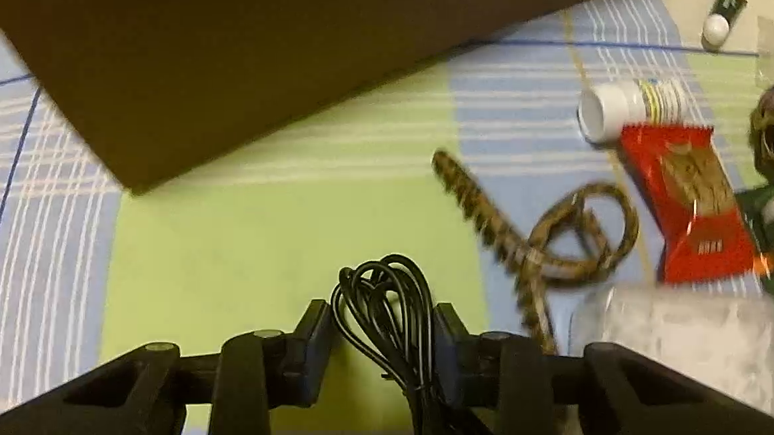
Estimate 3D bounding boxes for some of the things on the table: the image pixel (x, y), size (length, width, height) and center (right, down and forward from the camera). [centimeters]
- brown hair clip: [534, 268]; [8.2, 6.0, 2.6]; [6.0, 0.2, 17.5] cm
- red snack packet: [691, 194]; [6.9, 5.0, 2.8]; [12.6, -0.6, 17.9] cm
- white pill bottle: [604, 110]; [4.7, 2.1, 2.6]; [10.9, -4.4, 19.7] cm

